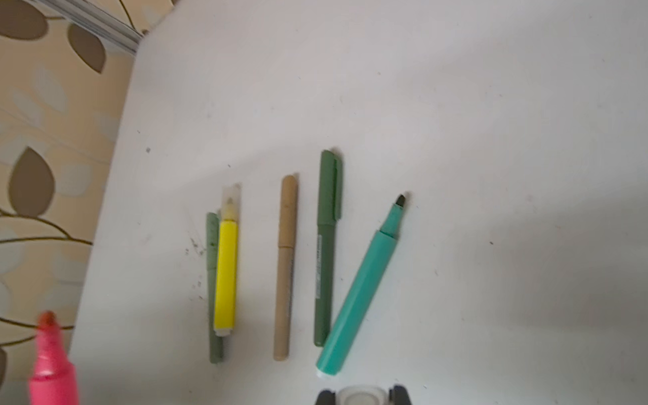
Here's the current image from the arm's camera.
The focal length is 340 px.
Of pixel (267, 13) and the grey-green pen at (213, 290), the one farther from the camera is pixel (267, 13).
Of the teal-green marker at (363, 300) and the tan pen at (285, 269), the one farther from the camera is the tan pen.
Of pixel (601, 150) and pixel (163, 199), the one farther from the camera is pixel (163, 199).
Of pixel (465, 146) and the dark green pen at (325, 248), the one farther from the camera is the dark green pen at (325, 248).
